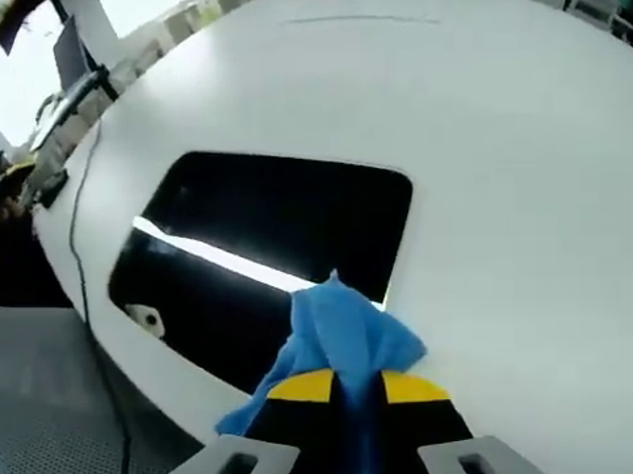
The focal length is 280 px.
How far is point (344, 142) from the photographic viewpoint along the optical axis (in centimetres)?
20.4

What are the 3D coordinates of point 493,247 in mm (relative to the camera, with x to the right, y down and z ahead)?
(102, 5, 137)

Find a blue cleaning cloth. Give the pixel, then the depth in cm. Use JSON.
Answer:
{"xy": [340, 344], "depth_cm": 10.5}

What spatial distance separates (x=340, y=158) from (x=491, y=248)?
0.121m

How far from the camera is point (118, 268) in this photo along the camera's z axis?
203 mm

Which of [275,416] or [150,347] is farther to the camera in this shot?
[150,347]

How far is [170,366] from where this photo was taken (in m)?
0.150

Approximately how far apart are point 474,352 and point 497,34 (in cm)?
45.8

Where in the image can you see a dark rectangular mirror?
(261, 247)

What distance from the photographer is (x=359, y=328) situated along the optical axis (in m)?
0.107

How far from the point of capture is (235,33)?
1.599ft

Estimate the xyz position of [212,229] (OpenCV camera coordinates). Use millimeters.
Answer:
(-75, -6, 190)

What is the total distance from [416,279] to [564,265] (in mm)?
99

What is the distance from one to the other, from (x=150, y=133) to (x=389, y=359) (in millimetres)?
394

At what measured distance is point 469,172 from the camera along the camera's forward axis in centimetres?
16.5

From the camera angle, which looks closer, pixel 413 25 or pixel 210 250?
pixel 210 250

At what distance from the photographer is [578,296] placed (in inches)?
4.19

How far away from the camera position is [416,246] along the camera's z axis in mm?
150

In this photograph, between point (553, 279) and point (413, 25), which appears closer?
point (553, 279)
